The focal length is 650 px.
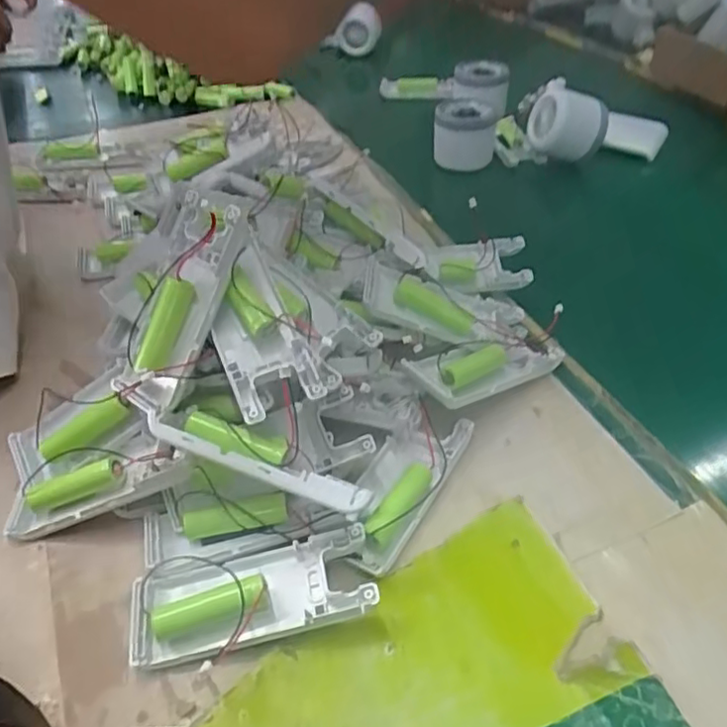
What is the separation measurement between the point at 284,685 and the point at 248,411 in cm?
11.5

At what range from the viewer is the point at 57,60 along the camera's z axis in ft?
3.066

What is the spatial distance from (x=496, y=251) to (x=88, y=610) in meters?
0.334

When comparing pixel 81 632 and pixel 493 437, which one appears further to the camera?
pixel 493 437

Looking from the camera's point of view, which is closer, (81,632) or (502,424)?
(81,632)

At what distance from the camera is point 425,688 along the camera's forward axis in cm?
26.3

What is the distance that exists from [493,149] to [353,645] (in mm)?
514

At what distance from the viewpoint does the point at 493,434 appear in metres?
0.361

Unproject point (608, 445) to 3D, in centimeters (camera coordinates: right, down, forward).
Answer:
(13.4, 4.5, 35.4)

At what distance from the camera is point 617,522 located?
0.317 metres

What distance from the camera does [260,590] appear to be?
0.277 metres

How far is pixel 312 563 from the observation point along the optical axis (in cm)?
29.6

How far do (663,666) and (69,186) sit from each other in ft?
1.957

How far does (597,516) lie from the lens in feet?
1.048

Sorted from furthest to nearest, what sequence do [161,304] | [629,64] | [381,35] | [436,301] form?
1. [381,35]
2. [629,64]
3. [436,301]
4. [161,304]

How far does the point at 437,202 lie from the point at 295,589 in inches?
19.60

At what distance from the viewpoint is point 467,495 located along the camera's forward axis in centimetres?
33.4

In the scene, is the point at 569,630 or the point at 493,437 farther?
the point at 493,437

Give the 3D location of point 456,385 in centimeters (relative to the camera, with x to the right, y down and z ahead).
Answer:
(5.1, 1.2, 35.4)

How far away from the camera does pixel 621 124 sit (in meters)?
0.619

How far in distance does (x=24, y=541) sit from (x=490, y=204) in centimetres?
53.4

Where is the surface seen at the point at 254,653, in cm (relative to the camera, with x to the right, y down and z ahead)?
(-4.7, 12.3, 27.5)

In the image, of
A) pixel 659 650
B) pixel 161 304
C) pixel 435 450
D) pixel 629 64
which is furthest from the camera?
pixel 629 64
